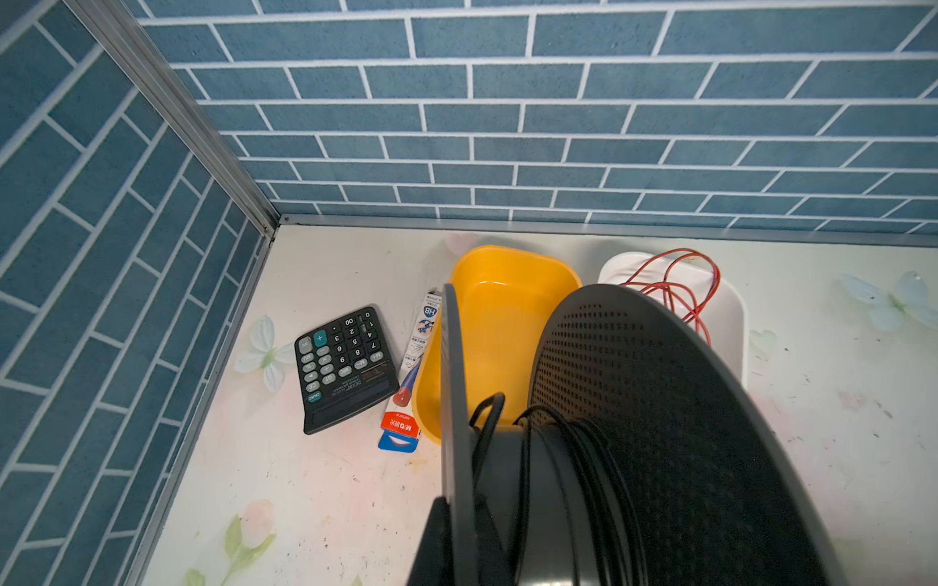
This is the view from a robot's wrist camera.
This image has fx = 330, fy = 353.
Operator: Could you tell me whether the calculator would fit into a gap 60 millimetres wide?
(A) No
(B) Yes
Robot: (A) No
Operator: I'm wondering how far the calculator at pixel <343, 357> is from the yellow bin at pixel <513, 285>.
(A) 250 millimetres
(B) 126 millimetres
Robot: (A) 250 millimetres
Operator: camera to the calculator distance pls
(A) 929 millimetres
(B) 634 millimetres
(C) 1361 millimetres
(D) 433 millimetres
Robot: (D) 433 millimetres
